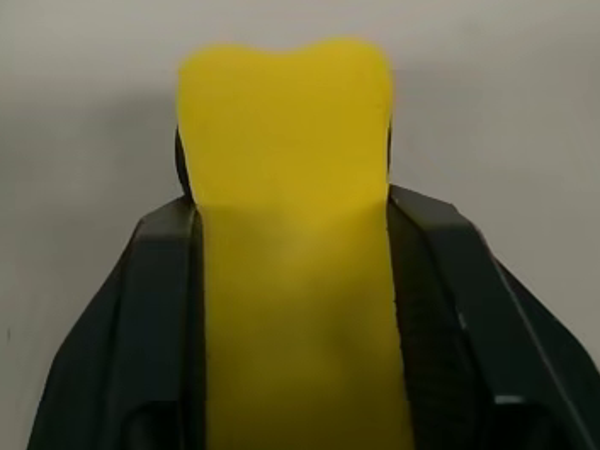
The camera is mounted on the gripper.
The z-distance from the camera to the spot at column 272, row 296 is 3.5 inches.
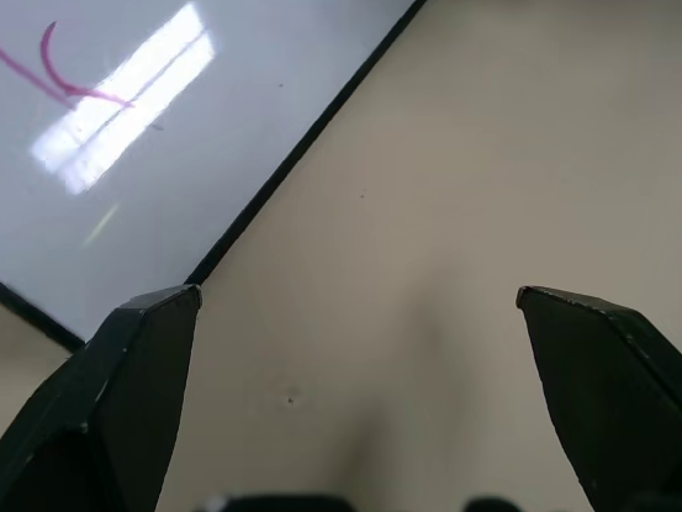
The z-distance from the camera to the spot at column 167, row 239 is 5.9 inches.
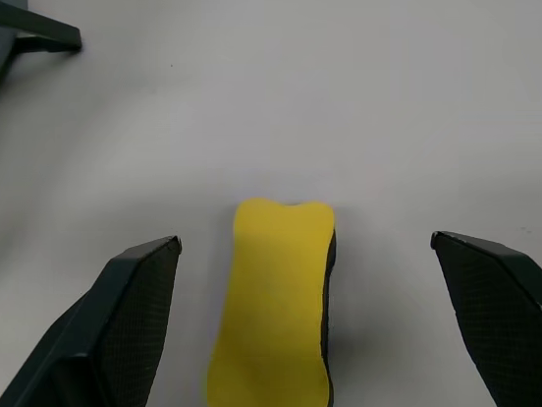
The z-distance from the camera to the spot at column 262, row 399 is 4.3 inches.
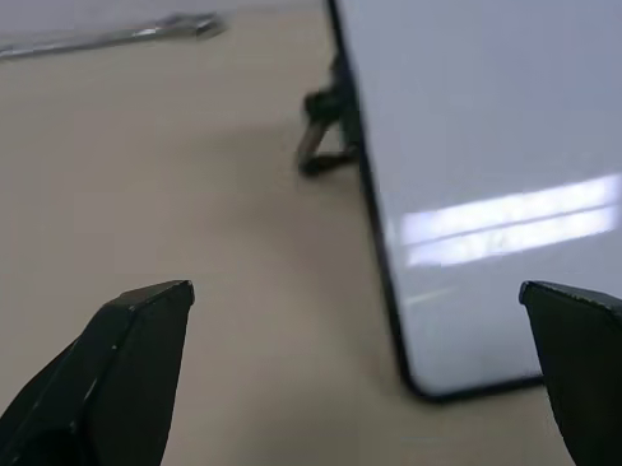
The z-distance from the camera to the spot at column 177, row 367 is 3.7 inches.
